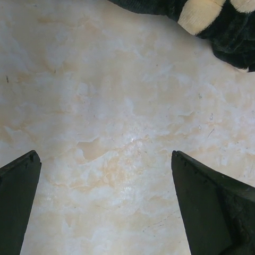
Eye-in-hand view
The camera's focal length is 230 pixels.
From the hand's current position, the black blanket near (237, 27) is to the right.
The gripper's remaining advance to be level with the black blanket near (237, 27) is 6 in.
